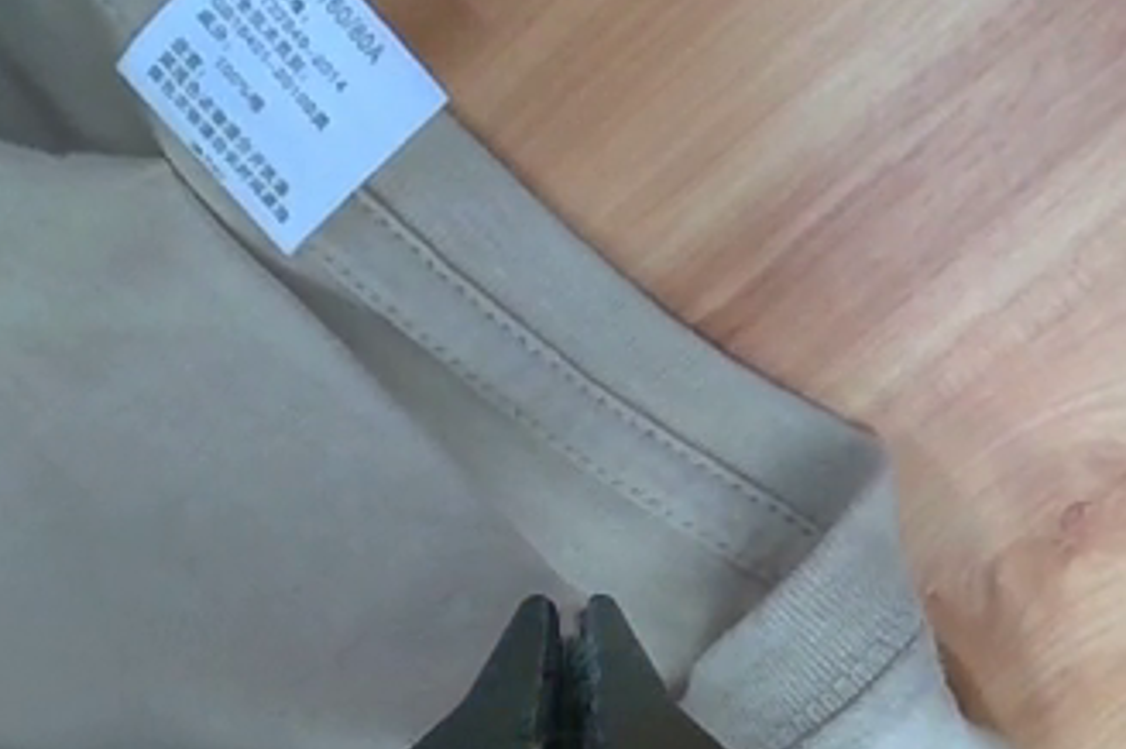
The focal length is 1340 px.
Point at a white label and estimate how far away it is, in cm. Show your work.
Location: (272, 73)
Endpoints: (193, 151), (358, 0)
Span in pixels = sqrt((358 - 193)**2 + (151 - 0)**2) = 224 px
Actual span ~ 2.9 cm
Distance = focal length * actual span / span in pixels = 1340 * 2.9 / 224 = 17.3 cm
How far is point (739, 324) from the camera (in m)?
0.175
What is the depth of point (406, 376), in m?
0.180
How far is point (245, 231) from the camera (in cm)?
17.4
